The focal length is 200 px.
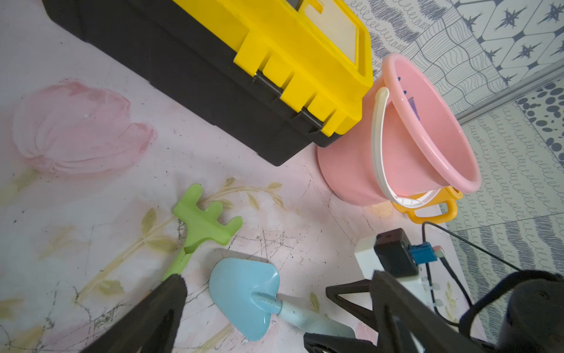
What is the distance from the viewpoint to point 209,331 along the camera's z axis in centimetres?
20.0

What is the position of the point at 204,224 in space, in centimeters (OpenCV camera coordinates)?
(-8.5, 5.7, 22.6)

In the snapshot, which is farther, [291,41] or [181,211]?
[181,211]

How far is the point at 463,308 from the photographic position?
18.85 inches

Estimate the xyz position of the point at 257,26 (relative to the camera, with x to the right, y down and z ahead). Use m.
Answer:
(-0.017, -0.115, 0.166)

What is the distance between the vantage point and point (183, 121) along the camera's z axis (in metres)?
0.270

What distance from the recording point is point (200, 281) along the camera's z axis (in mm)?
212

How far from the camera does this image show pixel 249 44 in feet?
0.556

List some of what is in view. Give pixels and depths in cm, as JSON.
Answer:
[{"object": "green rake", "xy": [202, 219], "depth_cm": 22.5}]

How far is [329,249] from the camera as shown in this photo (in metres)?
0.323

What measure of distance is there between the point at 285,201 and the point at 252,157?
83 millimetres

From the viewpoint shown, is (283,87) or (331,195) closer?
(283,87)

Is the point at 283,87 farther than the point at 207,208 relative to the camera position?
No

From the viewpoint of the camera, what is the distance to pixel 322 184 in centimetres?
37.5

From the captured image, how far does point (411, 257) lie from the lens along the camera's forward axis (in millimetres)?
180

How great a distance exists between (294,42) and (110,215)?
230 mm

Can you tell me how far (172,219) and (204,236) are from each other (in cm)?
3.9

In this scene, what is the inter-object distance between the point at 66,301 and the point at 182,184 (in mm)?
128
